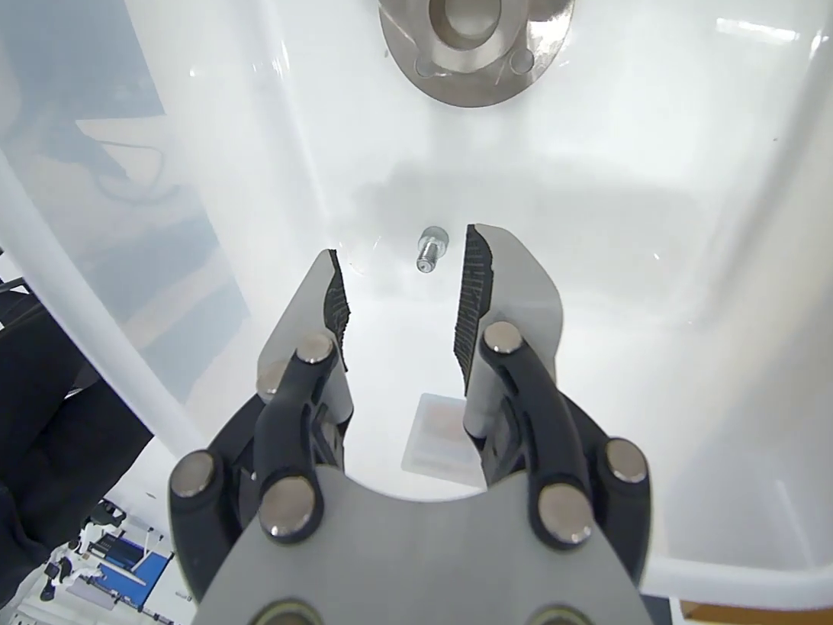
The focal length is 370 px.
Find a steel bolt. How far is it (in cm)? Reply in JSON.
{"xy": [428, 247], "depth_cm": 16.1}
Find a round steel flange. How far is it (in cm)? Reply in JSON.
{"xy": [476, 22], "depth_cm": 9.6}
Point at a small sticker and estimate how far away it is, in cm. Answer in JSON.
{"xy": [438, 435], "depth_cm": 13.6}
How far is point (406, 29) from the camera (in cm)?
10.5
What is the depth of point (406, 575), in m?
0.051
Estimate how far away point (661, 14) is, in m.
0.100
